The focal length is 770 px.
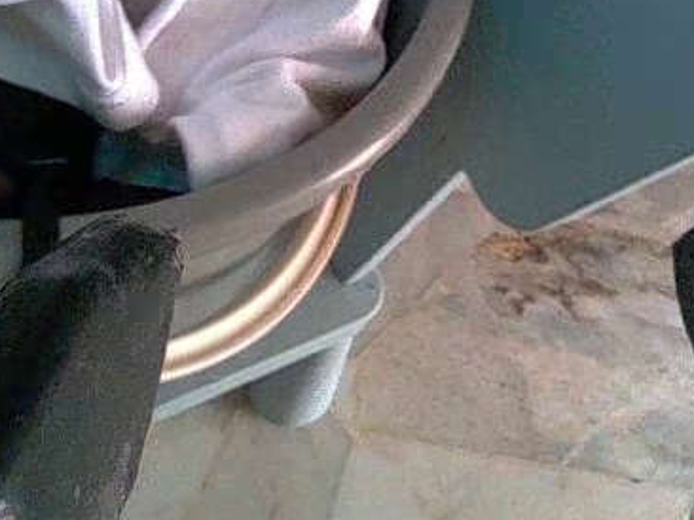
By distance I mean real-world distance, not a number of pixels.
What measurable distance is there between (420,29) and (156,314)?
177mm

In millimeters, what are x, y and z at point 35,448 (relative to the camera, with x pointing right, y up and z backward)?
(-25, -15, -63)

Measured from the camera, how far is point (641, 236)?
38.16 inches

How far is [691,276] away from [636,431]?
2.776ft

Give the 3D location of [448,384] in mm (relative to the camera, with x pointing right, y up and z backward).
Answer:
(110, -133, -840)

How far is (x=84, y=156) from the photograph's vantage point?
212 millimetres

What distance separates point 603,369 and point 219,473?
1.466ft

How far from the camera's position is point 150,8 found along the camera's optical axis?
0.196 metres

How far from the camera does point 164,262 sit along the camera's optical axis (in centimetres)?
9.6

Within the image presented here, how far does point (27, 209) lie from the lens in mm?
194

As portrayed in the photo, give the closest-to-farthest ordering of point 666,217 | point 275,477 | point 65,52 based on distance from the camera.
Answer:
point 65,52 → point 275,477 → point 666,217

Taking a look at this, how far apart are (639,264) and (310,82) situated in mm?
820

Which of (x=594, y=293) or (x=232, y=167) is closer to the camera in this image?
(x=232, y=167)

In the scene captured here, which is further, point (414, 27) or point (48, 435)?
point (414, 27)

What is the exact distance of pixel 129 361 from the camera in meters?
0.086

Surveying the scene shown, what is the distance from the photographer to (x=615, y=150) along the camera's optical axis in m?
0.299

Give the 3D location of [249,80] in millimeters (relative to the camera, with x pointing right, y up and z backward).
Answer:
(-28, 51, -215)

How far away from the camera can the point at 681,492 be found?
85.9cm

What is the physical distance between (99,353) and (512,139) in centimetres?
28.8

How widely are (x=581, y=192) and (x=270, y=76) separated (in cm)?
16.0

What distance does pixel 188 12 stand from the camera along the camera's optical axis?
199 mm

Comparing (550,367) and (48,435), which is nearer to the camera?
(48,435)

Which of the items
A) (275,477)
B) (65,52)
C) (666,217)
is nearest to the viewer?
(65,52)
